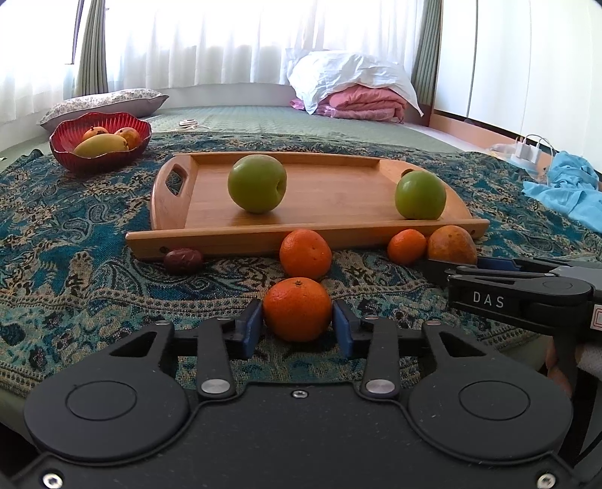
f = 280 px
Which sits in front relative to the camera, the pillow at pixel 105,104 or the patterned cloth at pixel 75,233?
The patterned cloth.
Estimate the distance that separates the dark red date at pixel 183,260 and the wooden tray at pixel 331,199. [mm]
Roughly 195 mm.
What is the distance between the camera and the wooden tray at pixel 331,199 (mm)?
Roughly 331 mm.
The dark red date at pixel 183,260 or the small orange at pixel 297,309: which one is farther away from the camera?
The dark red date.
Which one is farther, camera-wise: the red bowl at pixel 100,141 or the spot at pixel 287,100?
The spot at pixel 287,100.
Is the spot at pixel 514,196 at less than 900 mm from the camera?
Yes.
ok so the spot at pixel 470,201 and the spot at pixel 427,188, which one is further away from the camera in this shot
The spot at pixel 470,201.
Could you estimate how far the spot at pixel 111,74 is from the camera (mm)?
Roughly 1261 mm.
